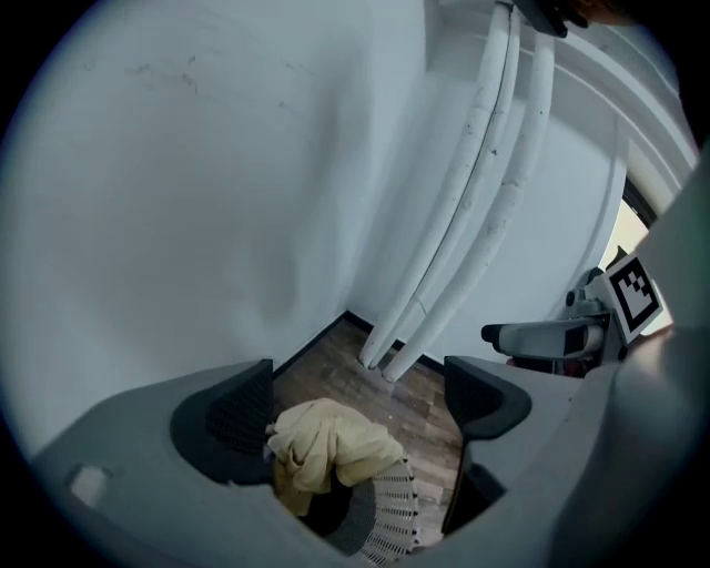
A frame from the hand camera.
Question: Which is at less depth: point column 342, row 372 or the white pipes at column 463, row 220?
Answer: The white pipes at column 463, row 220

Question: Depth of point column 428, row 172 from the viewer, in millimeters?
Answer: Around 663 millimeters

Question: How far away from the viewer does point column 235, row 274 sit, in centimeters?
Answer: Around 30.9 centimeters

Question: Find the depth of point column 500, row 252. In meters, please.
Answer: Around 0.633 meters

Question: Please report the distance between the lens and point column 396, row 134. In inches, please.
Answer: Around 23.1 inches

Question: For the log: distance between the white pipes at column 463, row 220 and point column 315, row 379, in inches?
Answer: Around 35.4 inches

